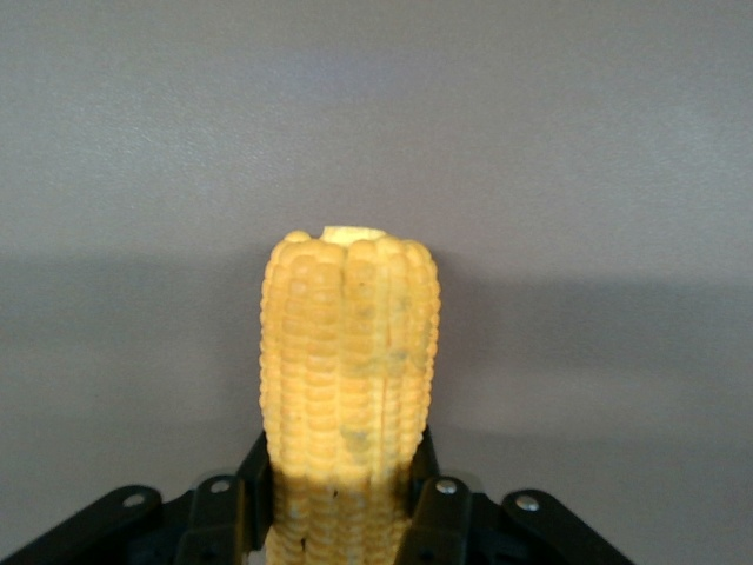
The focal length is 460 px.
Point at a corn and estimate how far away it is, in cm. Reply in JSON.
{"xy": [348, 294], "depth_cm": 11.5}
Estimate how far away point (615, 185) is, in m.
0.150
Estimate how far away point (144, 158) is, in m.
0.154
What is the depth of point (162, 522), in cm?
10.9
